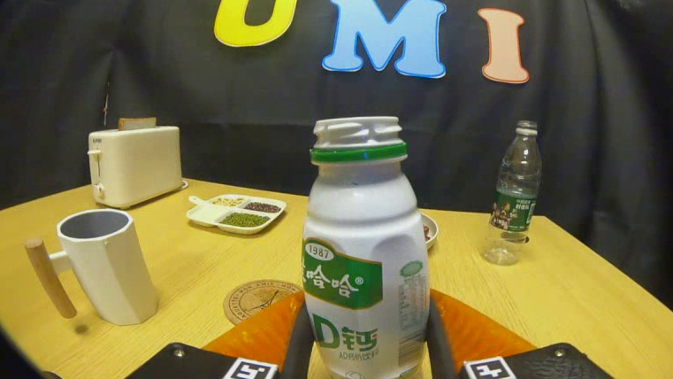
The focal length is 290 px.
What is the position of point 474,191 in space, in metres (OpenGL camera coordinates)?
(0.405, -0.010, -0.789)

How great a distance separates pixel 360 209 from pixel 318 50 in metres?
0.82

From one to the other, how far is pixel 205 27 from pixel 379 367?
1158 mm

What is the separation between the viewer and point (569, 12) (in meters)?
0.56

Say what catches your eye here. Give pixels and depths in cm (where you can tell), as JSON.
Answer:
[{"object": "clear water bottle", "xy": [513, 198]}, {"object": "white juice bottle", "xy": [363, 266], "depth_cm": 9.5}, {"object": "wooden table", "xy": [577, 291], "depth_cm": 25.0}, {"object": "white cup", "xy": [106, 270]}, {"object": "small dish", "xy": [431, 228]}, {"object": "round brown coaster", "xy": [260, 298], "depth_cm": 27.8}]

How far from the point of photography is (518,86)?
69.5 centimetres

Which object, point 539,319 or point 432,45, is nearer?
point 539,319

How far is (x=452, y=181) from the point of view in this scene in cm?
79.1

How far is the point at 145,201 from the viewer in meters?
0.62

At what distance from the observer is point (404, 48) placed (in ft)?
2.36

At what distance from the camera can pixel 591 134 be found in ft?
2.00

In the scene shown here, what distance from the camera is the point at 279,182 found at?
34.17 inches

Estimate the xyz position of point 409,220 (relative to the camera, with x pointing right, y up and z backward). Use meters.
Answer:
(0.026, -0.013, -0.101)

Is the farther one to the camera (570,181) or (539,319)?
(570,181)

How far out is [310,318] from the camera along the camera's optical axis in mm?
116

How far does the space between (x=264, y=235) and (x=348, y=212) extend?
39.4 cm

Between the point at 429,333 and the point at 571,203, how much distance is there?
887 millimetres

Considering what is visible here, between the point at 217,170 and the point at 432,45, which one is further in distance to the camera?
the point at 217,170
